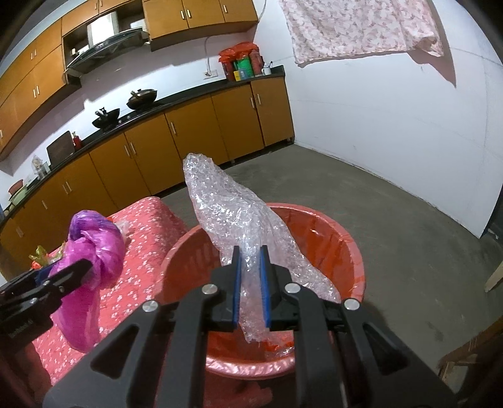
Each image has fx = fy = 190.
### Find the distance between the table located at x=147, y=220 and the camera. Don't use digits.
thirty-nine centimetres

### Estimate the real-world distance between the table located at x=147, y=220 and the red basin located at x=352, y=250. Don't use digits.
forty centimetres

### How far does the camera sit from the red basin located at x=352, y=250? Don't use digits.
twenty-two centimetres

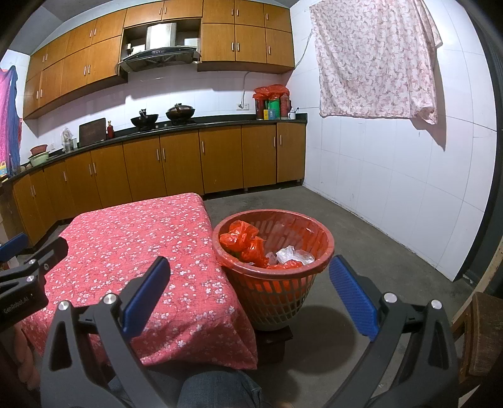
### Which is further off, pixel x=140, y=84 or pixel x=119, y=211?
pixel x=140, y=84

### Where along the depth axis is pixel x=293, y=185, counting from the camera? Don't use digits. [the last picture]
two hundred twenty-seven centimetres

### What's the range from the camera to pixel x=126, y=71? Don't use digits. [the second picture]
one hundred forty-eight centimetres

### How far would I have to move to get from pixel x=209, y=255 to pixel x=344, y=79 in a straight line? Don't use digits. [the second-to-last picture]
one hundred thirty-seven centimetres

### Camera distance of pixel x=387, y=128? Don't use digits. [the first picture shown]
ninety centimetres

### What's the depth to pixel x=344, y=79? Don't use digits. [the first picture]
one hundred one centimetres

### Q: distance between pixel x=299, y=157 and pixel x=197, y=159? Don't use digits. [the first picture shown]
one hundred sixty-two centimetres

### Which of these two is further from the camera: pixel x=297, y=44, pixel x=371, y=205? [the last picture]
pixel x=297, y=44

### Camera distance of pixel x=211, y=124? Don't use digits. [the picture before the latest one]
one hundred fifty-four centimetres

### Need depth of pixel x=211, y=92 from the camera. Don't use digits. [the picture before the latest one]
one hundred forty-one centimetres

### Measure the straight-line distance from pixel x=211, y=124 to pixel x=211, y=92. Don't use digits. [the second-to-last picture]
twenty-nine centimetres

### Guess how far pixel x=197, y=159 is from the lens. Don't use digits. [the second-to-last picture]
eighteen centimetres

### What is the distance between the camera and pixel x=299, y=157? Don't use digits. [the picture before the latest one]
one hundred sixty-eight centimetres

